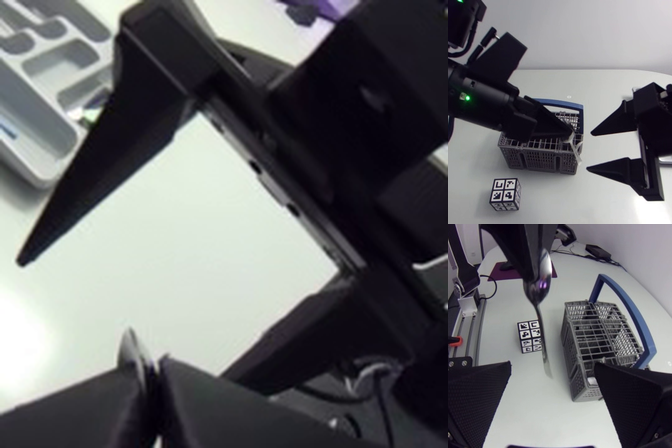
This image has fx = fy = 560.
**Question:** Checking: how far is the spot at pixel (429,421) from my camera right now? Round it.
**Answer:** about 182 centimeters

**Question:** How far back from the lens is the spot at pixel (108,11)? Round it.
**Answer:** about 80 centimeters

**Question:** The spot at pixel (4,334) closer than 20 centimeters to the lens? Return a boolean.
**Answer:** false

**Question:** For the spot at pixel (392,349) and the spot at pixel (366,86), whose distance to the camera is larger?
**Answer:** the spot at pixel (392,349)

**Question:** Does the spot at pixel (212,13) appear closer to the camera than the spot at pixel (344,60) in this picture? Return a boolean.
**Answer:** false

